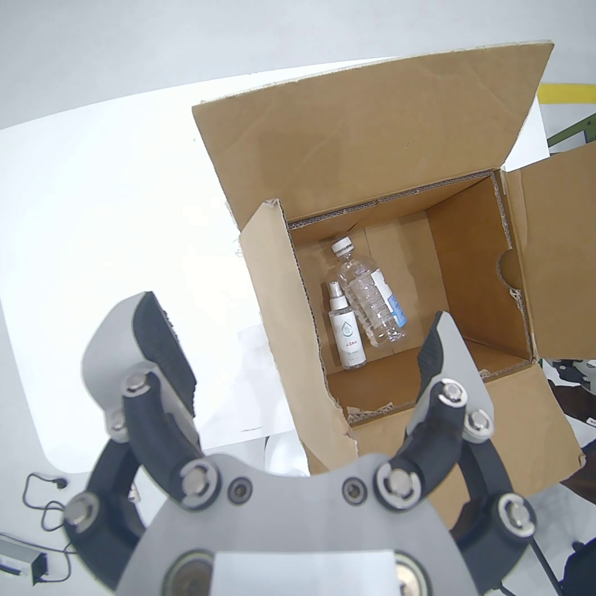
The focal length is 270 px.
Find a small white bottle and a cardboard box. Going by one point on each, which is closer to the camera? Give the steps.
Small white bottle: pixel (351, 353), depth ≈ 41.7 cm
Cardboard box: pixel (544, 257), depth ≈ 29.0 cm
Depths: 29.0 < 41.7
Answer: cardboard box
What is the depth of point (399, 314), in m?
0.395
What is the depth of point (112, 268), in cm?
42.3
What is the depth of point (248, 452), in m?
1.041
